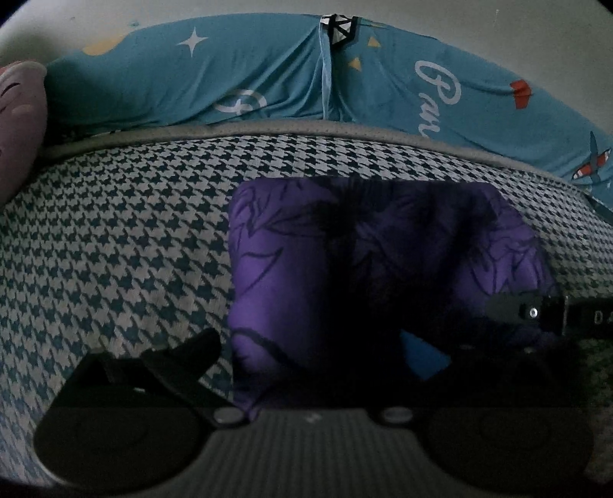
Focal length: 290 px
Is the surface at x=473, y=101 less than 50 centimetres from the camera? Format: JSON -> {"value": true}
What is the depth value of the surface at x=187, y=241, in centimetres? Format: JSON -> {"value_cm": 22.6}
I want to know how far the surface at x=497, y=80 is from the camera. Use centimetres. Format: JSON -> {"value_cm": 32.3}
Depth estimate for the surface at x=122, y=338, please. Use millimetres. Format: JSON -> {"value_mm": 168}
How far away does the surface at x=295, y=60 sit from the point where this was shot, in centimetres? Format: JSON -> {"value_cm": 31.5}
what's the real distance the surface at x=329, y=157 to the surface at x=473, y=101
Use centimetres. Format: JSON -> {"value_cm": 27.1}
